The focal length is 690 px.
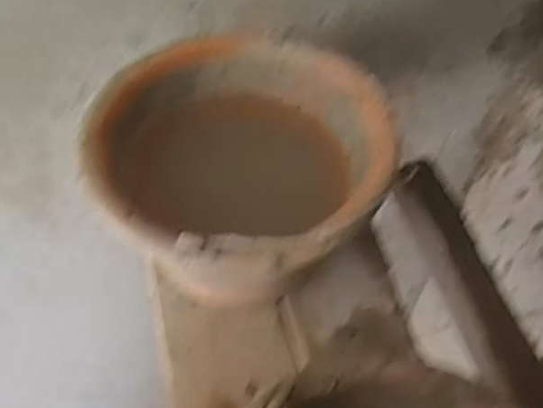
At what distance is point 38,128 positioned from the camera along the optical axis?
0.775 meters

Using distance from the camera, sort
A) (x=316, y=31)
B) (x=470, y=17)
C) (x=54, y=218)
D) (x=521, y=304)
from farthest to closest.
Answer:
(x=521, y=304)
(x=54, y=218)
(x=470, y=17)
(x=316, y=31)

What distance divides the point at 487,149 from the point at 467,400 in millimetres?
657

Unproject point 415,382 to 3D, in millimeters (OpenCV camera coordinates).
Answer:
(92, 114, 448)

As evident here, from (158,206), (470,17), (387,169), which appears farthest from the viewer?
(470,17)

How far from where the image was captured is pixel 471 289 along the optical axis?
2.283ft

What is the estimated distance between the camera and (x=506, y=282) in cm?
105.2

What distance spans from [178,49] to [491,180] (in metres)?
0.602

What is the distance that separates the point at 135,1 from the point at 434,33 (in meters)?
0.368

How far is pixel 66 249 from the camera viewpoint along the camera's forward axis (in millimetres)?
989

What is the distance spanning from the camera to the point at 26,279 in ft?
3.351

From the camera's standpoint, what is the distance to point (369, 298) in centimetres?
67.6

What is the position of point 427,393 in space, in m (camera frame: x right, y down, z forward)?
(0.099, 0.121, 0.447)

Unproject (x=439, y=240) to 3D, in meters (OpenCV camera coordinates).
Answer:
(0.173, 0.037, 0.725)

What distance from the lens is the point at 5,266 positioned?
98.5 centimetres

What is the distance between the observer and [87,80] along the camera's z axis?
0.721 meters

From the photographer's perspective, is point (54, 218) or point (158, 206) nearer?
point (158, 206)

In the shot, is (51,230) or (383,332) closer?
(383,332)

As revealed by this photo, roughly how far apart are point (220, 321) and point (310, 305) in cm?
8.5

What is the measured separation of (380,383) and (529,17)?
57.2cm

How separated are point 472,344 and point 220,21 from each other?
401 millimetres

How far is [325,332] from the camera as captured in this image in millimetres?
636
